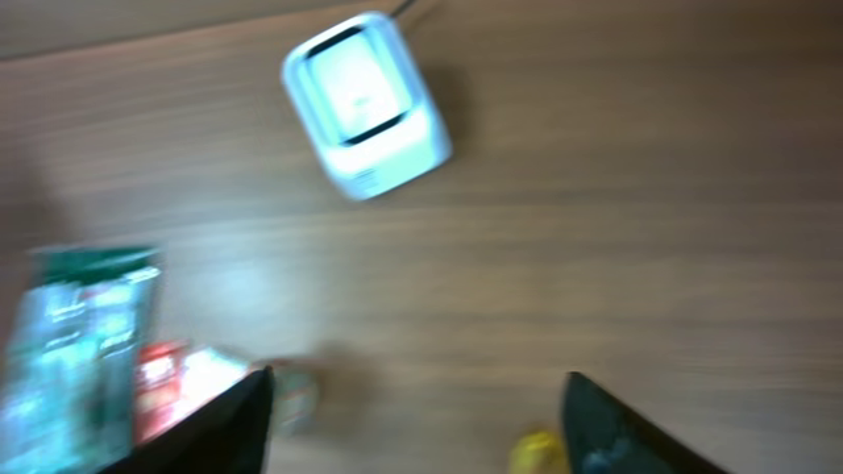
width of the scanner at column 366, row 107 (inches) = 4.0
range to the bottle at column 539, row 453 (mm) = 325
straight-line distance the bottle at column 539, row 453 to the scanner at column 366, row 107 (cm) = 30.2
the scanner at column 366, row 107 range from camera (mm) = 344
